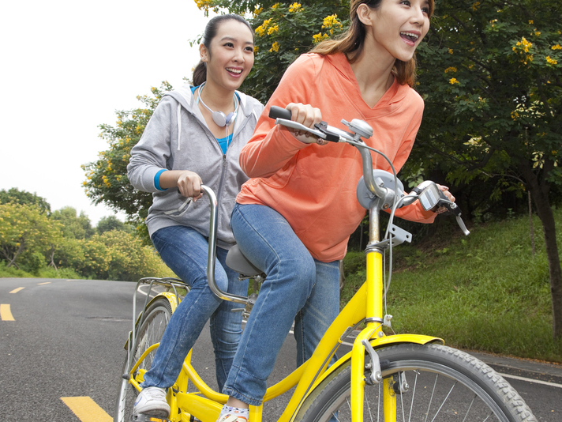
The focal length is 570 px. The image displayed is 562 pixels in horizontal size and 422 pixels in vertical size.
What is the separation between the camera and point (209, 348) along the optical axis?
6394 mm

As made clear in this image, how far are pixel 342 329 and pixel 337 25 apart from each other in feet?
16.8

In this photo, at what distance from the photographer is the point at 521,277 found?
1222 centimetres

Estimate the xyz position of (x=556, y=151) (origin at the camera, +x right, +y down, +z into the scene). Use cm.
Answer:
(316, -68, 637)

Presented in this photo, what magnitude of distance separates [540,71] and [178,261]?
5025mm

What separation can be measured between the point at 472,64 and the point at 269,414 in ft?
15.1

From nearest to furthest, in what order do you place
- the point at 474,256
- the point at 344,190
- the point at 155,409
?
the point at 344,190 < the point at 155,409 < the point at 474,256

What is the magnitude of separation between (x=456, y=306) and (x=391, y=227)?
35.4 ft

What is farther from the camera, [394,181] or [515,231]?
[515,231]

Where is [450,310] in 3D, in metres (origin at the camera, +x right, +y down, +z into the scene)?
(3.41, 2.01, 11.33)

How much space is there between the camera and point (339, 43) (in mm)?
1983

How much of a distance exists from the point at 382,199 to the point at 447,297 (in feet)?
38.2

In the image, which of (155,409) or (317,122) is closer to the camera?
(317,122)

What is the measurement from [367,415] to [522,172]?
22.4 ft

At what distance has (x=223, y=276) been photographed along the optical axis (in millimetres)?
2313

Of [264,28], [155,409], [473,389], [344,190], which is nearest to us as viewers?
[473,389]

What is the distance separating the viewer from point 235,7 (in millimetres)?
8523

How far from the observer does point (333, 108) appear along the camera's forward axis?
1.93m

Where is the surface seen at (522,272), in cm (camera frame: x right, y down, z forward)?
(543, 137, 1255)

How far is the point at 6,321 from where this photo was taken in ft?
26.6

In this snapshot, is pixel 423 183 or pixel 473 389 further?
pixel 423 183

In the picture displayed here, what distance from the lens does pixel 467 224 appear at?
1793 cm

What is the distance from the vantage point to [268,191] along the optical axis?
1.97m
